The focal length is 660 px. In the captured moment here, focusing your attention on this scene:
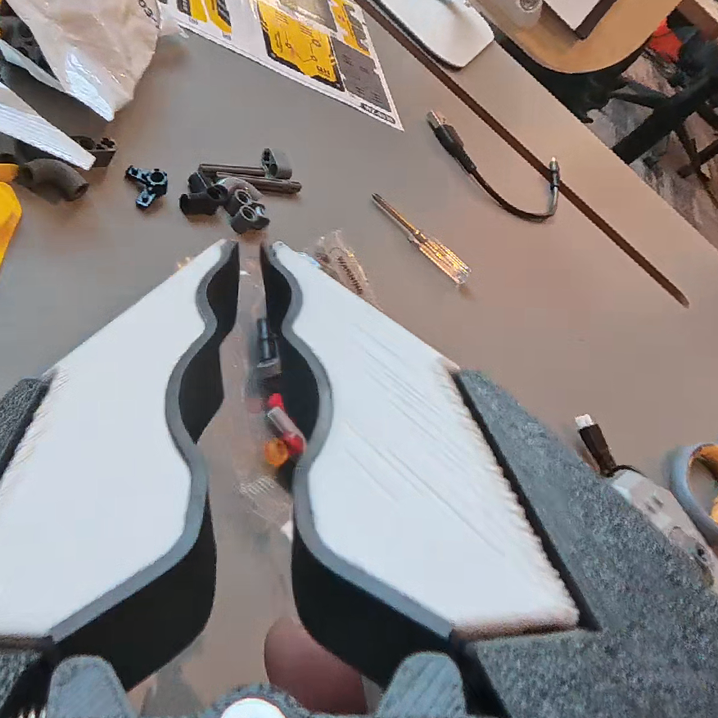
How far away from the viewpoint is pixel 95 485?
0.08 m

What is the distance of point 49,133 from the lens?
18.3 cm

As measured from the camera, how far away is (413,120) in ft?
1.32

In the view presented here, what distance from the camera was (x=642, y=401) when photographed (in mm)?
389

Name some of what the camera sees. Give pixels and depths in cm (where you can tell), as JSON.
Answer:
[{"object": "cable", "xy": [451, 142]}, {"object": "sticker sheet", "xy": [273, 16], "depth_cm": 35.8}, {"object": "screwdriver", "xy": [426, 246], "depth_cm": 32.4}]

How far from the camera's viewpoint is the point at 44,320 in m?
0.17

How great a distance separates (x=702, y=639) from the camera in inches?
2.80

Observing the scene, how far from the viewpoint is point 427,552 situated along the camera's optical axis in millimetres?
74

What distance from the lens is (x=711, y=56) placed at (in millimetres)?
1822

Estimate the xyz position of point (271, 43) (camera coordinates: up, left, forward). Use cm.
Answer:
(16.9, 5.0, 33.9)

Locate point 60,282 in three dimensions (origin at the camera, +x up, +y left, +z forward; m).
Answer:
(0.023, 0.090, 0.182)
